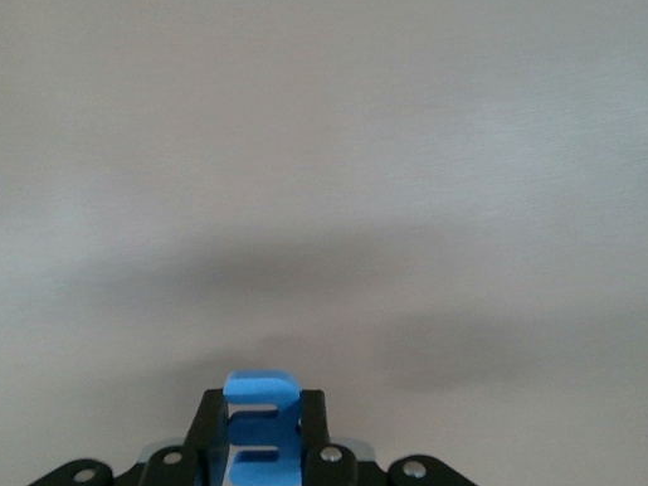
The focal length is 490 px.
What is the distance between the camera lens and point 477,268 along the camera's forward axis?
0.223 metres

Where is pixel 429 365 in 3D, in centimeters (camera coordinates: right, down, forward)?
(4.8, 5.7, 22.8)

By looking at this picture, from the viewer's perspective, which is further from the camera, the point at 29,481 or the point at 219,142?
the point at 29,481

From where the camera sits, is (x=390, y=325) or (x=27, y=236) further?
(x=27, y=236)

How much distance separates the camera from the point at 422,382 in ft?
0.750

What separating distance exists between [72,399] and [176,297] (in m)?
0.083

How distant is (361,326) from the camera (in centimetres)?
23.1

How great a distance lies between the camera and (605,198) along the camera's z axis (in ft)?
0.703

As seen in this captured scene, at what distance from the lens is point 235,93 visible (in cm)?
23.2

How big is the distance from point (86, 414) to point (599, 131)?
0.284 meters

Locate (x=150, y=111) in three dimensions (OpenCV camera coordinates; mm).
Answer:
(-87, -66, 237)

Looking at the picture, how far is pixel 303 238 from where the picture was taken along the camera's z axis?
23.2 cm

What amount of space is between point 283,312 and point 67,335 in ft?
0.389

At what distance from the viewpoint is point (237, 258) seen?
236 millimetres

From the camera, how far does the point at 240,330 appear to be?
238mm

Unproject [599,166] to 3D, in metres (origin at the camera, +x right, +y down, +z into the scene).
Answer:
(0.118, -0.033, 0.214)

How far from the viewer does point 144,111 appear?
0.238m

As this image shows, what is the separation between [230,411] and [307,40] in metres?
0.166

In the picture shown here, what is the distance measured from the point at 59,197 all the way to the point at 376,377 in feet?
0.608

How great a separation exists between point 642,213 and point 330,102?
0.469 ft

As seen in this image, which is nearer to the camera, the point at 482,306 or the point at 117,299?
the point at 482,306
